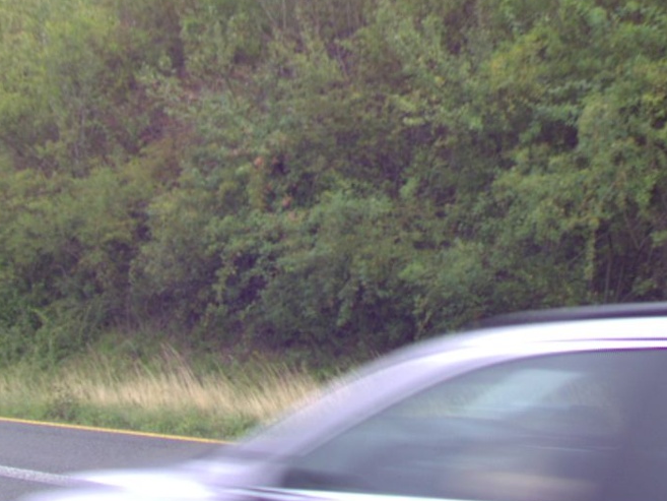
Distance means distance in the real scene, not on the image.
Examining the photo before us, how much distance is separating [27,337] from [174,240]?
14.8 ft

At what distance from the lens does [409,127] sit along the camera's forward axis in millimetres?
15541

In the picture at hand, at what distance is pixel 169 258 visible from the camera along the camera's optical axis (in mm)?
16129

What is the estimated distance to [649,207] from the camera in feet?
48.0

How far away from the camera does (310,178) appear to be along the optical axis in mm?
17366

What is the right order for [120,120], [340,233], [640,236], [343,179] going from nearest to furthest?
[640,236] → [340,233] → [343,179] → [120,120]

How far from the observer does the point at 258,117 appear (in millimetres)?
18761

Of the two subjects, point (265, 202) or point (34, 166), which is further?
point (34, 166)

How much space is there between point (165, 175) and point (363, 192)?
19.2 feet

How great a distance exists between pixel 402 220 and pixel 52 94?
10.9 m

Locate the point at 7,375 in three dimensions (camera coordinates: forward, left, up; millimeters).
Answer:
(18029, 5966, -2212)

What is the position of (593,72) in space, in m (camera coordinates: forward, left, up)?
(13.81, -3.39, 2.26)

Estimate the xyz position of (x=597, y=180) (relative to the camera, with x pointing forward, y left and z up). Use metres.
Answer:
(12.97, -3.25, 0.83)

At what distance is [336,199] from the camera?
14.2 m

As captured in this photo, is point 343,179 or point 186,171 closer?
point 343,179

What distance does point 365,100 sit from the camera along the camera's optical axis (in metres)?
15.7

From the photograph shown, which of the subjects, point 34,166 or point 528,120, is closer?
point 528,120

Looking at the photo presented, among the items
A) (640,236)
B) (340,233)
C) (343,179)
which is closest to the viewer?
(640,236)

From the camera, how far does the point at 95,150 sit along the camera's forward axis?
23348 millimetres

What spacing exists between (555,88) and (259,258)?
5058 mm

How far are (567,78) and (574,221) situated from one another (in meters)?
2.39

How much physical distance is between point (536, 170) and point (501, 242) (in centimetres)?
244

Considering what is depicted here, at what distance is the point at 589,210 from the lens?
12.6 m
